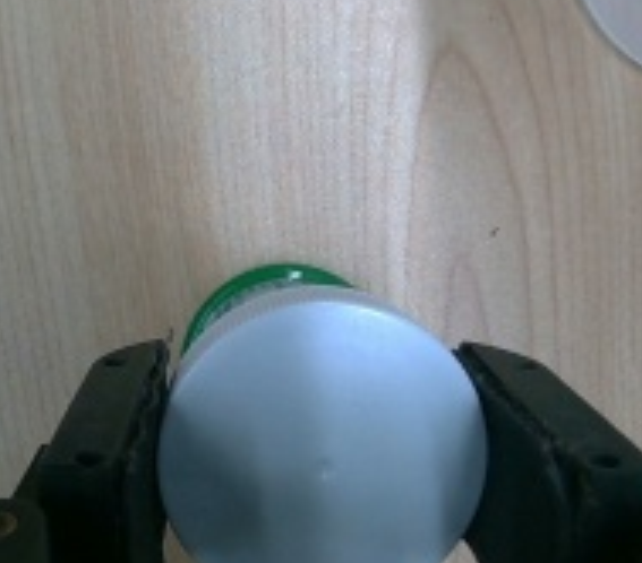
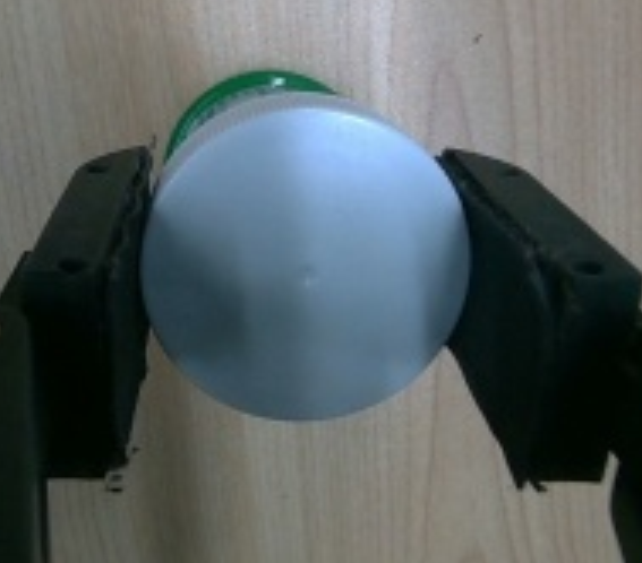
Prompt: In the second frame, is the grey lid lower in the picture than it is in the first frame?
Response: no

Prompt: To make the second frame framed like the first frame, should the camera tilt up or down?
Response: up

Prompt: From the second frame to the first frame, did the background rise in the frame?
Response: no

